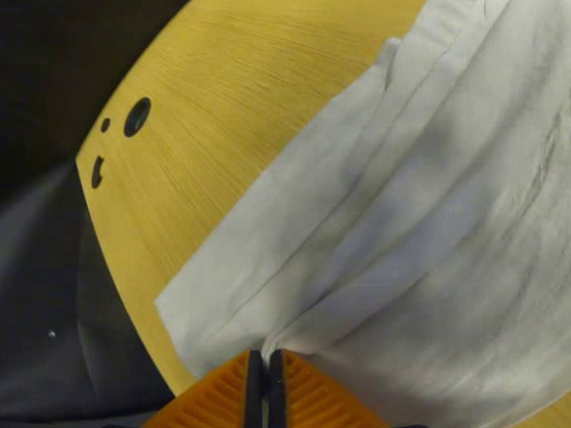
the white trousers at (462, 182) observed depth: 116 mm
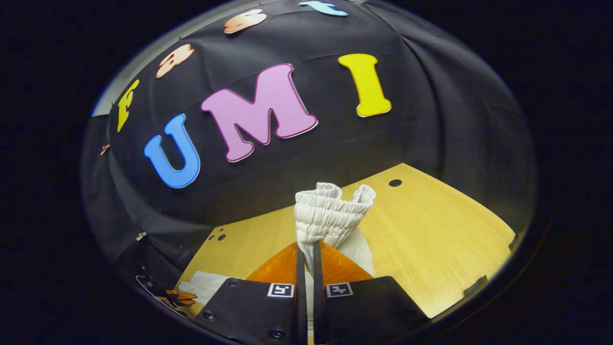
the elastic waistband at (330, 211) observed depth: 135 mm
